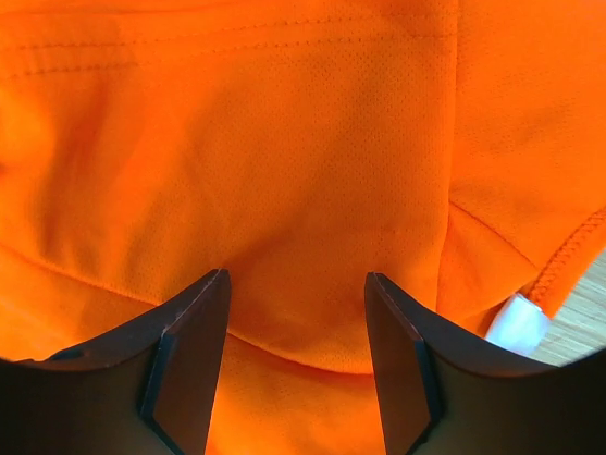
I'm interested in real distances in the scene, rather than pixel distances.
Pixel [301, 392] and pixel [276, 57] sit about 116 mm from each other.
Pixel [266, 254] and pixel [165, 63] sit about 70 mm from each other.
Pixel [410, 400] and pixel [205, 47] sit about 118 mm from each other.
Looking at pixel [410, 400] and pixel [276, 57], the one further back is pixel [276, 57].
